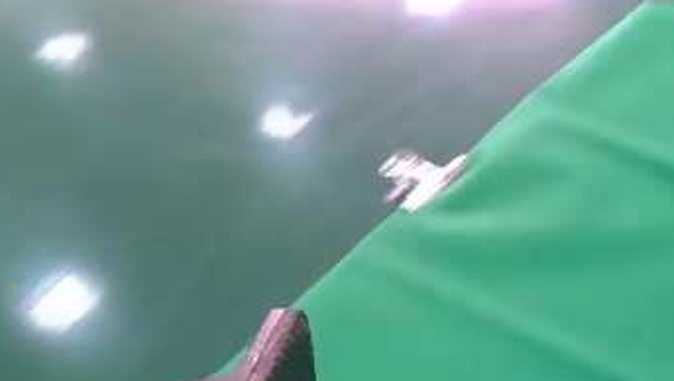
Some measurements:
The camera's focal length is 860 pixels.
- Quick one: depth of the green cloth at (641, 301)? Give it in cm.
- 65.5 centimeters
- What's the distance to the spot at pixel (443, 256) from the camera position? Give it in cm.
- 70.6 centimeters
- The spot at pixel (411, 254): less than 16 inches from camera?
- no
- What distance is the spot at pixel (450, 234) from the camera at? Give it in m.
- 0.725 meters
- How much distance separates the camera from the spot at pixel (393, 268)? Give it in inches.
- 27.5 inches
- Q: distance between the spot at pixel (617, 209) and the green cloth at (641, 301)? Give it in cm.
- 11.1 centimeters
